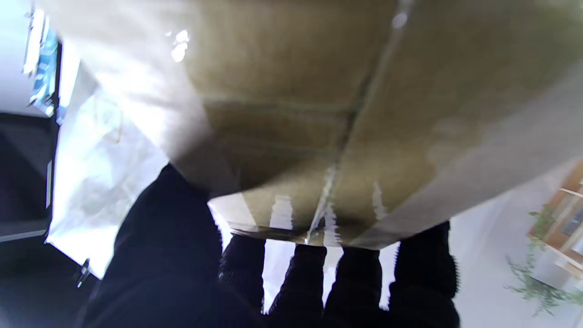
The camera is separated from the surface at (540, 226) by 0.502 m.
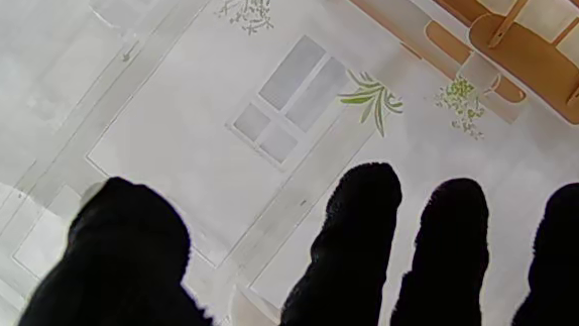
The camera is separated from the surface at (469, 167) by 0.640 m.
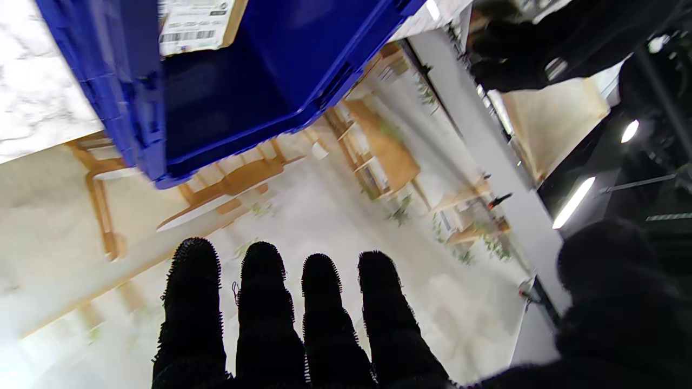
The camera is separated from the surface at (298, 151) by 0.836 m.
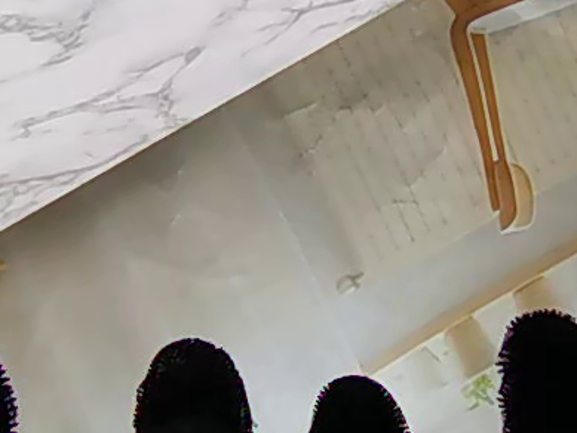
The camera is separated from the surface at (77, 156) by 0.426 m.
